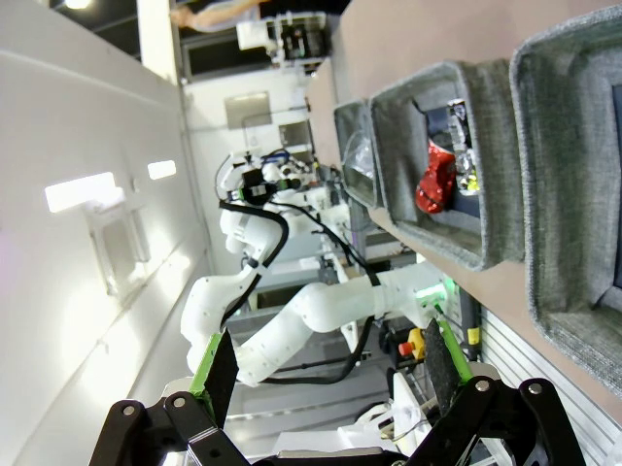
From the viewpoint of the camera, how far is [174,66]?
4731mm

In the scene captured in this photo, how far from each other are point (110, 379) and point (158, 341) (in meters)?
0.974

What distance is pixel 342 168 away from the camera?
0.918 m

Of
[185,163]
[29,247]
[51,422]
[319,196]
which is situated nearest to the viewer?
[51,422]

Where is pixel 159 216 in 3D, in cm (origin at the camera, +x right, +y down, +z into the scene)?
(-166.9, -28.2, 372.8)

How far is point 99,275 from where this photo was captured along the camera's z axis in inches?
90.90

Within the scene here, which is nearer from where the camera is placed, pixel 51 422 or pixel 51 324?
pixel 51 422

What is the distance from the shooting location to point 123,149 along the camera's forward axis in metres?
3.050

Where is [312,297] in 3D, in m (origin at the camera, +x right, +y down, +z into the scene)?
(0.007, 0.138, 0.865)

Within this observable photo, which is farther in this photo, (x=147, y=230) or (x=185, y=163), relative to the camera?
(x=185, y=163)

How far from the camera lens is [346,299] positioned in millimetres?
874

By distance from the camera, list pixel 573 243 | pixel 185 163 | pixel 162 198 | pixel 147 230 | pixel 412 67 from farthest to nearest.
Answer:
pixel 185 163, pixel 162 198, pixel 147 230, pixel 412 67, pixel 573 243

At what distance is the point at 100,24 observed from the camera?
144.05 inches

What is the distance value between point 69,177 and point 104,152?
0.655 m

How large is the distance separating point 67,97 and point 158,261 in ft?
6.361

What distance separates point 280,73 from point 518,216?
18.162 feet

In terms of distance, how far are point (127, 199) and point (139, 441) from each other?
133.06 inches

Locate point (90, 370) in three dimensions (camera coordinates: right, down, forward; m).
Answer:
(-1.429, 0.844, 1.908)

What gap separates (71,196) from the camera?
2.088 metres

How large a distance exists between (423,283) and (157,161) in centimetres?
385.1

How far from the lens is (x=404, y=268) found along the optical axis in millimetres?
952

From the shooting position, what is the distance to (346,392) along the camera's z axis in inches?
143.74

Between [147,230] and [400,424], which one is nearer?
[400,424]
